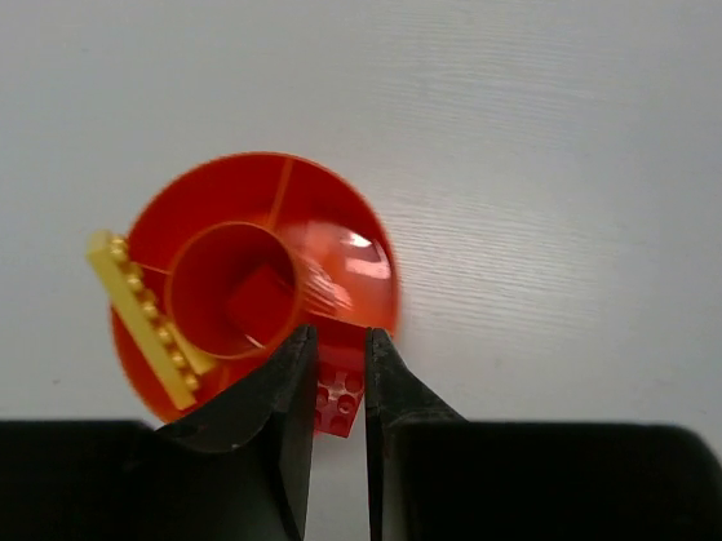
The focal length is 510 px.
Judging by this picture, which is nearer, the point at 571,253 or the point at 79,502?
the point at 79,502

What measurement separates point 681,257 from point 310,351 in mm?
298

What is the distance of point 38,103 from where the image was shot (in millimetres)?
393

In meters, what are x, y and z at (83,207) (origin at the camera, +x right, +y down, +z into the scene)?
(-0.206, -0.047, 0.374)

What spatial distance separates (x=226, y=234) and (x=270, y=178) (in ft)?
0.19

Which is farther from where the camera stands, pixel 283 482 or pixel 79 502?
pixel 283 482

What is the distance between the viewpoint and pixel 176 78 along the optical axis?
1.257 ft

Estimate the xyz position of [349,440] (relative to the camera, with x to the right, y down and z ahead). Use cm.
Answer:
(-0.8, 11.0, 32.6)

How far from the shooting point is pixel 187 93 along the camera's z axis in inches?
14.96

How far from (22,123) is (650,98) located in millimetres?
461

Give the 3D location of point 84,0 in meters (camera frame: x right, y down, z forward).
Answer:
(-0.220, -0.215, 0.404)

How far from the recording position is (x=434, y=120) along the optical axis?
35.6 cm

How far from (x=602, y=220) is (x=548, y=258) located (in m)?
0.04

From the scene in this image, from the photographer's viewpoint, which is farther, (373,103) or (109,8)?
(109,8)

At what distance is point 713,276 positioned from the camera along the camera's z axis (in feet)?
1.05

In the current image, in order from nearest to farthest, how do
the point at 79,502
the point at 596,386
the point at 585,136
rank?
the point at 79,502 → the point at 596,386 → the point at 585,136

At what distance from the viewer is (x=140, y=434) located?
38 mm

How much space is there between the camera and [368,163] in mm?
356

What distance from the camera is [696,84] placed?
341mm

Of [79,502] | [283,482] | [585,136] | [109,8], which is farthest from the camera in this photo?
[109,8]

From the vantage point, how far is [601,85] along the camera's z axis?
348mm

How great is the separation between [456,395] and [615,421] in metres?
0.10

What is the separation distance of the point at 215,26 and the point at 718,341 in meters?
0.41
